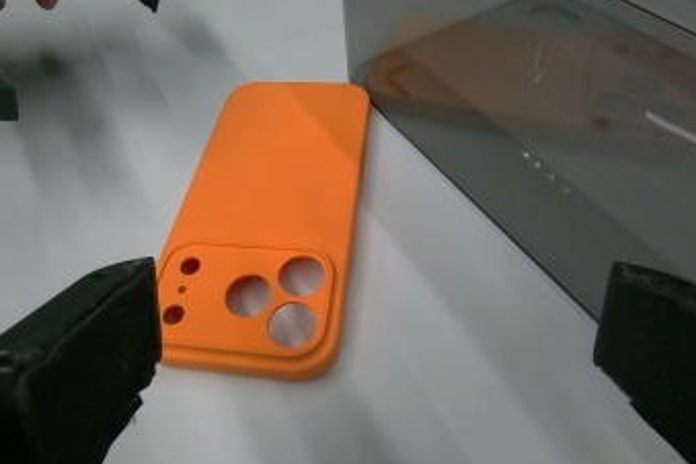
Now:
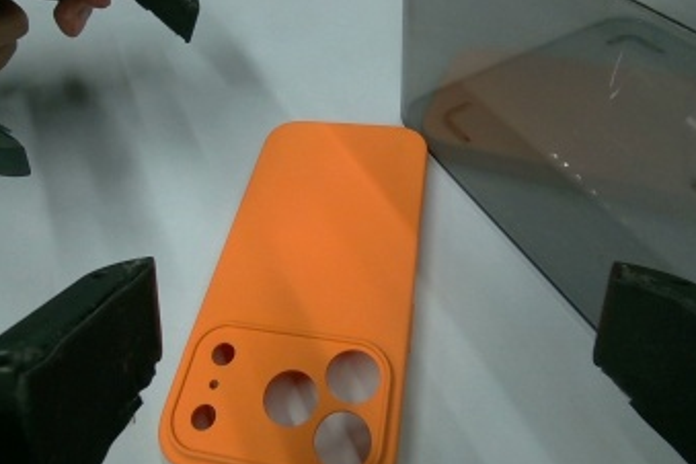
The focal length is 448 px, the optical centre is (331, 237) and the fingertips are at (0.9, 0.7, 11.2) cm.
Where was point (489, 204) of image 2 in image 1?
[424, 145]
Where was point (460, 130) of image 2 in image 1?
[401, 86]
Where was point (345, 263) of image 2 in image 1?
[297, 191]
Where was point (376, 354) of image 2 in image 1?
[322, 258]
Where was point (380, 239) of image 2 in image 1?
[327, 171]
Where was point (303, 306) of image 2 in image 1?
[259, 225]
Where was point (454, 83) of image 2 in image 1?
[396, 49]
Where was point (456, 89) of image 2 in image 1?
[397, 53]
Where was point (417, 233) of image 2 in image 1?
[359, 167]
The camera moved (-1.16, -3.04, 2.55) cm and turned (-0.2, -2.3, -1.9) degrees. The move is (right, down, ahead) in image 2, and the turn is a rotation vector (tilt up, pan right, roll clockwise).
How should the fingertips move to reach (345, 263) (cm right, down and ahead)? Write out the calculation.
Match in image 1: (297, 191)
Lens distortion: small
With the camera's turn undone = (297, 191) rotated by (0.2, 2.3, 1.9) degrees = (317, 189)
Parallax in y = 189 - 263 = -74 px
Pixels from centre = 189 - 237 = -48 px
Depth = (focal length * move down - pixels from centre * move ahead) / parallax = (448 * (-3.04) - (-48) * 2.55) / (-74) = (-1361.92 - (-122.4)) / (-74) = -1239.52 / (-74) = 16.8 cm
Right of the camera = (x - centre x) * depth / focal length = (345 - 331) * 16.8 / 448 = 0.5 cm
Down from the camera = (y - centre y) * depth / focal length = (263 - 237) * 16.8 / 448 = 1.0 cm
From the fingertips = (right, down, depth) - fingertips = (0.5, 1.0, 16.8) - (0.9, 0.7, 11.2) = (-0.4, 0.3, 5.6) cm
Between the fingers? no
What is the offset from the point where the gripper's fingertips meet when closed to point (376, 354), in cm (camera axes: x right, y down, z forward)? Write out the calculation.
Match in image 1: (322, 258)
Lens distortion: small
With the camera's turn undone = (322, 258) rotated by (0.2, 2.3, 1.9) degrees = (339, 256)
Parallax in y = 256 - 354 = -98 px
Pixels from centre = 256 - 237 = 19 px
Depth = (focal length * move down - pixels from centre * move ahead) / parallax = (448 * (-3.04) - 19 * 2.55) / (-98) = (-1361.92 - 48.45) / (-98) = -1410.37 / (-98) = 14.4 cm
Right of the camera = (x - centre x) * depth / focal length = (376 - 331) * 14.4 / 448 = 1.4 cm
Down from the camera = (y - centre y) * depth / focal length = (354 - 237) * 14.4 / 448 = 3.8 cm
From the fingertips = (right, down, depth) - fingertips = (1.4, 3.8, 14.4) - (0.9, 0.7, 11.2) = (0.5, 3.1, 3.2) cm
Between the fingers? no
